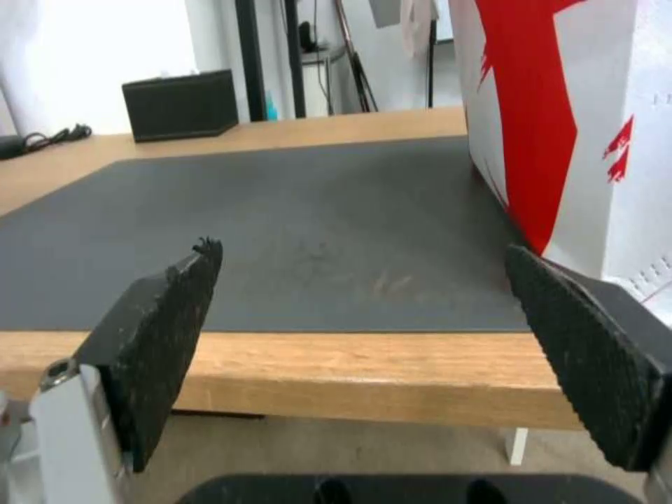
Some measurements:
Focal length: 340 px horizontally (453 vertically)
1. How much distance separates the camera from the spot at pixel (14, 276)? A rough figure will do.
The distance between the lens and the spot at pixel (14, 276) is 32 cm.
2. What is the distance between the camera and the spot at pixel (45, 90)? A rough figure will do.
The spot at pixel (45, 90) has a depth from the camera of 89 cm.
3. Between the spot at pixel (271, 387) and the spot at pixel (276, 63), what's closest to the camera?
In this photo, of the spot at pixel (271, 387) and the spot at pixel (276, 63), the one closer to the camera is the spot at pixel (271, 387).
